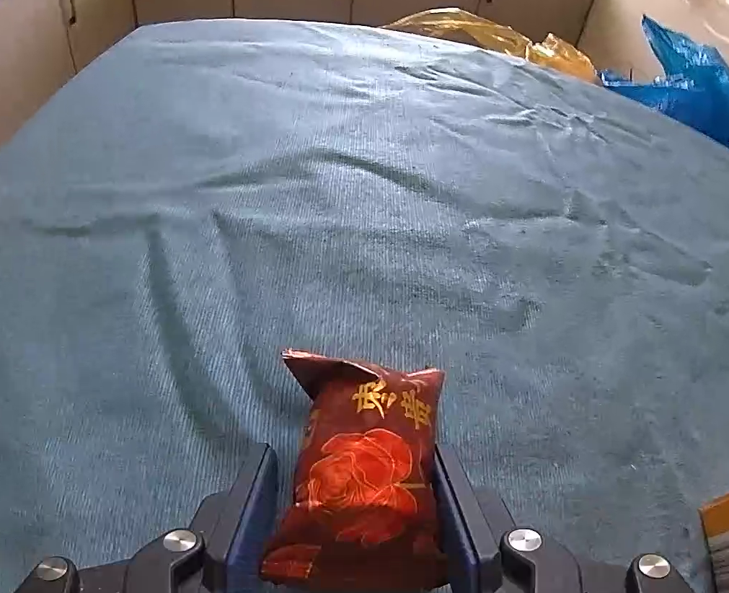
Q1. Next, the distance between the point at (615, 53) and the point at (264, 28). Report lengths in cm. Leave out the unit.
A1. 104.9

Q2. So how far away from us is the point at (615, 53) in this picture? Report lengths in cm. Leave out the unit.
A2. 91.6

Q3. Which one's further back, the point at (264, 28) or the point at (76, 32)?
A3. point at (76, 32)

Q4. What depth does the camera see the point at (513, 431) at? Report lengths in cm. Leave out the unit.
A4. 13.8

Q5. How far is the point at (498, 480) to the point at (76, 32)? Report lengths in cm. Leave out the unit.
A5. 136.8

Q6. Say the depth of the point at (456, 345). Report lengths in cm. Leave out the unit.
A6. 15.6

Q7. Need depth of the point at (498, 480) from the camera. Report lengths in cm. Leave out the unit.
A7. 12.7

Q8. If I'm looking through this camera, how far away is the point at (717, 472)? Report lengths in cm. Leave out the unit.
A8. 13.4

